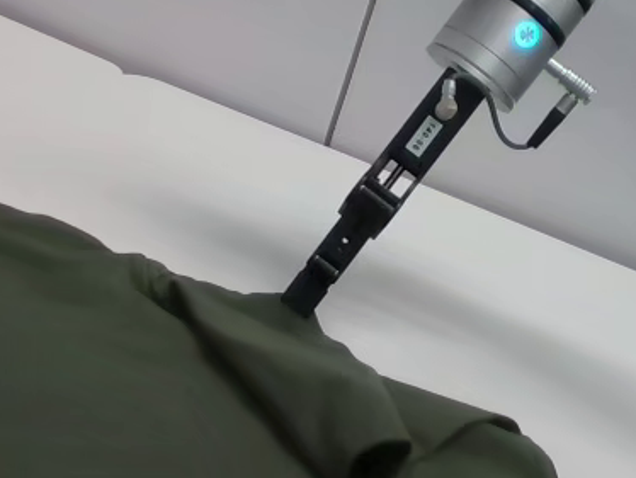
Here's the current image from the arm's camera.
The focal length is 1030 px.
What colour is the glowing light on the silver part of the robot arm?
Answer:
The glowing light is cyan blue.
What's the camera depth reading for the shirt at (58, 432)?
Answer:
0.416 m
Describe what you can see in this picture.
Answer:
A silver robot arm with a narrow black gripper is holding or touching the edge of a dark green piece of fabric on a white surface.
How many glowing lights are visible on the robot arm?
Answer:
Just one.
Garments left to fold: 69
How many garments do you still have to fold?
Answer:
69 garments.
